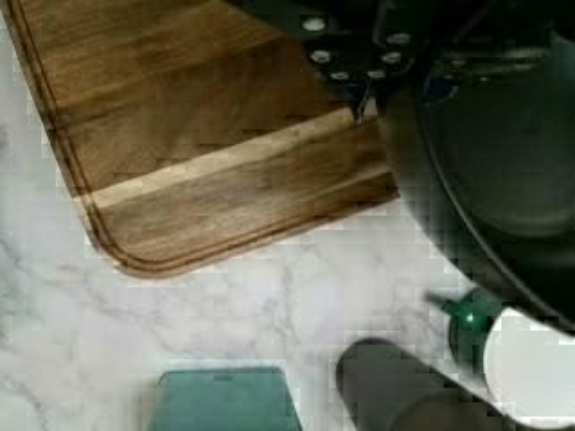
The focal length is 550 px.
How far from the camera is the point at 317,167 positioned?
0.47 meters

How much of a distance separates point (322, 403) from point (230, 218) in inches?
7.37

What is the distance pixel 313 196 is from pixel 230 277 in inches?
3.98

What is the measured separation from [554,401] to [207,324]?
282 millimetres

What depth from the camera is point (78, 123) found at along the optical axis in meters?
0.45

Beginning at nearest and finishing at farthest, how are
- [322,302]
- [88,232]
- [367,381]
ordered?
[367,381] < [88,232] < [322,302]

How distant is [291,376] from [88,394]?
0.583 feet

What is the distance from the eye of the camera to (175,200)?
1.511ft

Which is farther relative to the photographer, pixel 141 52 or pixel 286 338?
pixel 286 338

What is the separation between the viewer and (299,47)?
46.6 centimetres

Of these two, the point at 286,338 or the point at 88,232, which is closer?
the point at 88,232

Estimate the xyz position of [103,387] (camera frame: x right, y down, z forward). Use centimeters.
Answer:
(-16.0, 14.9, 48.1)

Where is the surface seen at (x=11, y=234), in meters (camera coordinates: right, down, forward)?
(-0.231, 0.016, 0.461)

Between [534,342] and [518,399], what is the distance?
0.04 m

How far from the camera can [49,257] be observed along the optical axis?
46.6 cm

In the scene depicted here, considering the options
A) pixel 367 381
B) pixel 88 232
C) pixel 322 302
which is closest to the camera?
pixel 367 381

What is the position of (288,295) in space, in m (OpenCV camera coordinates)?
(0.001, 0.071, 0.490)

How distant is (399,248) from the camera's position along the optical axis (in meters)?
0.50

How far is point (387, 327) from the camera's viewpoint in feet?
1.65

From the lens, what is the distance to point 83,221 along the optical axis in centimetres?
45.2

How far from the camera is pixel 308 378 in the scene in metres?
0.50

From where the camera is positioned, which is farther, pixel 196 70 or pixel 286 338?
pixel 286 338

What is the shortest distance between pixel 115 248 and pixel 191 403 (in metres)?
0.14
